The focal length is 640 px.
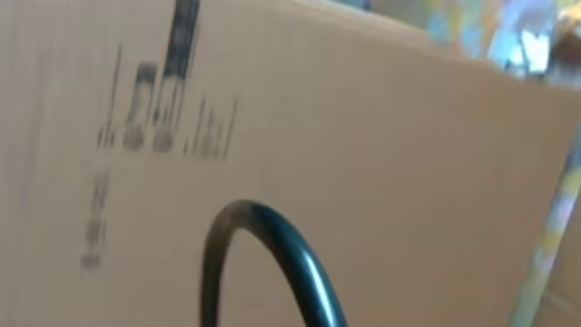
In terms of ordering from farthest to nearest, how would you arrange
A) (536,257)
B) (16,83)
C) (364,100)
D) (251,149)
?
(536,257) > (364,100) > (251,149) > (16,83)

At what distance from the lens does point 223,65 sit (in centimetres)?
50.4

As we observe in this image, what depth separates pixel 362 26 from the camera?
1.833 ft

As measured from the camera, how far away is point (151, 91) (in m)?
0.484

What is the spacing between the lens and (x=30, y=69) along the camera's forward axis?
43.6 centimetres

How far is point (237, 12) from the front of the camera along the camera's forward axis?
0.495 m

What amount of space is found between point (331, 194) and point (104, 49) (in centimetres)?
24.4

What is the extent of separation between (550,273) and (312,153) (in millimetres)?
503

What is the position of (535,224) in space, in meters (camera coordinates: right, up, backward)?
(0.322, -0.079, -0.805)

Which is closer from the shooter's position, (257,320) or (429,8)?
(257,320)

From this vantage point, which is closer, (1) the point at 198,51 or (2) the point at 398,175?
(1) the point at 198,51

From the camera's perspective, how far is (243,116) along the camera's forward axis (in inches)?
20.77

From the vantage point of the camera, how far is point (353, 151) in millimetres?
599

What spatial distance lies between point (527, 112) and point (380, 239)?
0.233m

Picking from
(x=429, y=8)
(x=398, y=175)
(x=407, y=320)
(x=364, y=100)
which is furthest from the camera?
(x=429, y=8)

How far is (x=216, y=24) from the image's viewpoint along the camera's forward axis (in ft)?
1.604

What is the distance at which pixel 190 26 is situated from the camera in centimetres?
48.0

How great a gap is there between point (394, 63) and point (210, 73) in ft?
0.592

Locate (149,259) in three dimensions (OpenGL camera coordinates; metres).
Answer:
(-0.113, -0.079, -0.527)

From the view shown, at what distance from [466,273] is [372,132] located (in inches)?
10.44

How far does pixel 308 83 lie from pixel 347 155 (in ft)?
0.282

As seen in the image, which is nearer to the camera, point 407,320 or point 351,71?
point 351,71

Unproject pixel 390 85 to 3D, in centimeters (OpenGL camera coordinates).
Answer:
(9.4, 7.2, -59.5)
